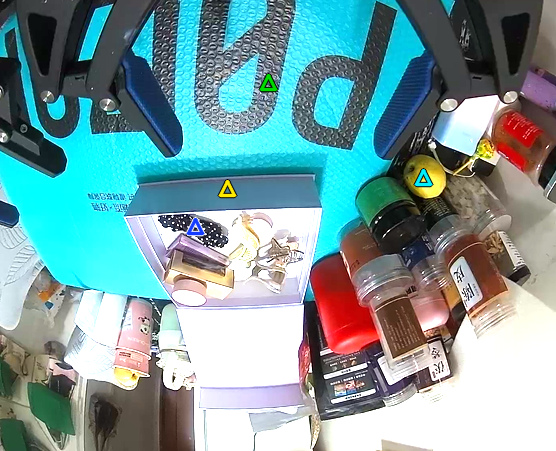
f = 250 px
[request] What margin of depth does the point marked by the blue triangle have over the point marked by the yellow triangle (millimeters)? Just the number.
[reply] 41
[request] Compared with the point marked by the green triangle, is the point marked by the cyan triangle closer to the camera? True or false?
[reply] false
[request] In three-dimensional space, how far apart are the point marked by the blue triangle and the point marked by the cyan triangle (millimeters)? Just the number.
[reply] 294
